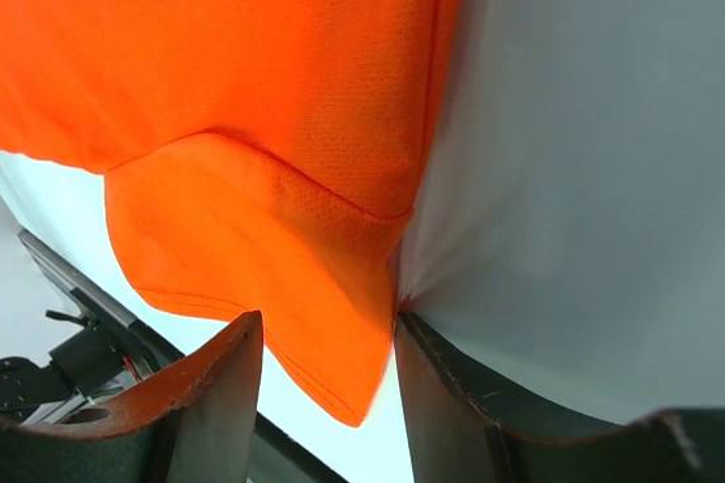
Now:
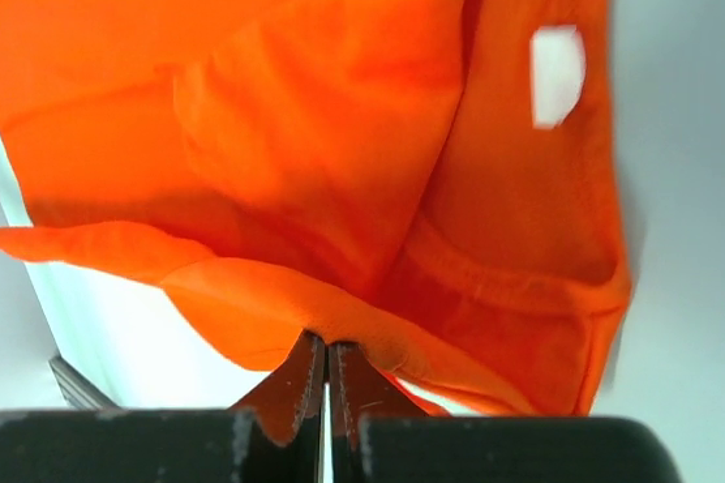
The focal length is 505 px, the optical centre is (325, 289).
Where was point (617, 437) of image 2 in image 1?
on the gripper
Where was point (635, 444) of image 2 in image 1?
on the gripper
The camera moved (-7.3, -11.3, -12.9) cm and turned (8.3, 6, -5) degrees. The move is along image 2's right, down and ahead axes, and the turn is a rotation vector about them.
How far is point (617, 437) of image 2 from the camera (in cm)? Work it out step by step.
Same point in image 1: it moves with the camera, so can't triangulate
Depth ≈ 3.9 cm
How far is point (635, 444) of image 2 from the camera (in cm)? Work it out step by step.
Same point in image 1: it moves with the camera, so can't triangulate
Depth ≈ 3.8 cm
